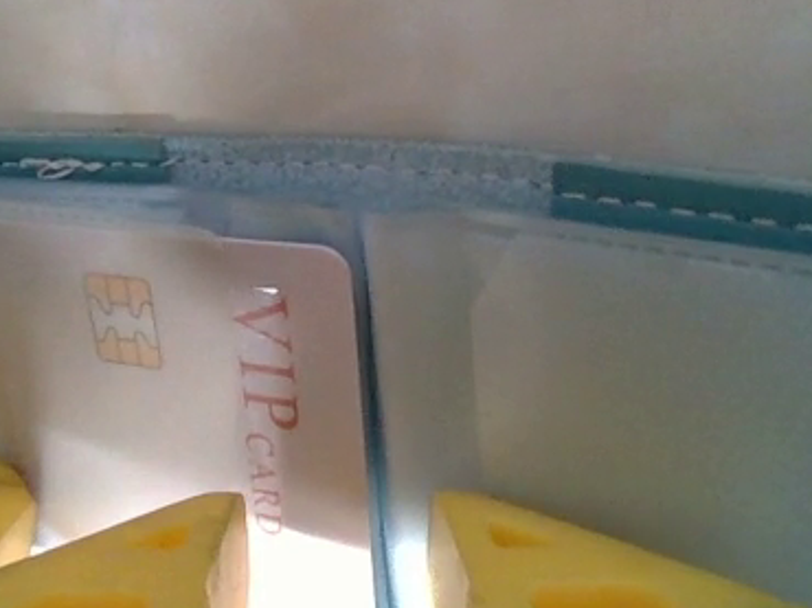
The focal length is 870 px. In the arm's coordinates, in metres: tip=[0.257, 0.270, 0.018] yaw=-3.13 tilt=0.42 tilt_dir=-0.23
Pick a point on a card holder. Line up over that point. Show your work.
Card holder: pixel (756, 378)
Going straight down, the gripper lands at: (351, 513)
Gap right in the image ≈ 0.037 m
Gap up in the image ≈ 0.023 m
Image right, in the arm's axes = (cos(yaw), sin(yaw)) = (cos(-3.13), sin(-3.13)) = (-1.000, -0.012)
Image up, in the arm's axes = (-sin(yaw), cos(yaw)) = (0.012, -1.000)
Move = gap right × image right + gap up × image up = 0.037 × (-1.000, -0.012) + 0.023 × (0.012, -1.000) = (-0.037, -0.023) m
Target = tip + move = (0.257, 0.270) + (-0.037, -0.023) = (0.220, 0.247) m
Distance to move = √((-0.037)² + (-0.023)²) = 0.044 m
Lined up to begin with (within 0.02 m)? 0.044 ≥ 0.02, so no
